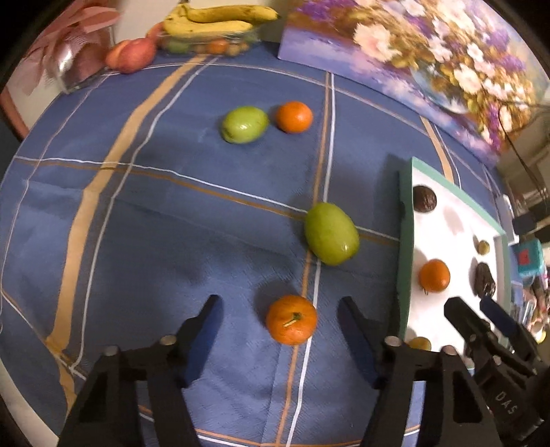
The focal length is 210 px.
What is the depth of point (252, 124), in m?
0.175
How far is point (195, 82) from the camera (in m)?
0.213
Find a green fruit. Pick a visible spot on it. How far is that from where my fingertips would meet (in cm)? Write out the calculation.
Where the fingertips would meet: pixel (277, 296), depth ≈ 13.1 cm
Green fruit: pixel (331, 233), depth ≈ 14.7 cm
Forward = object depth - fingertip depth = 14.7 - 13.1 = 1.6 cm
Right of the fingertips ≈ 3.8 cm
Down from the fingertips ≈ -4.1 cm
Total distance = √(forward² + right² + down²) = √(1.6² + 3.8² + (-4.1)²) = 5.8 cm
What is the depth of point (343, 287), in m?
0.171
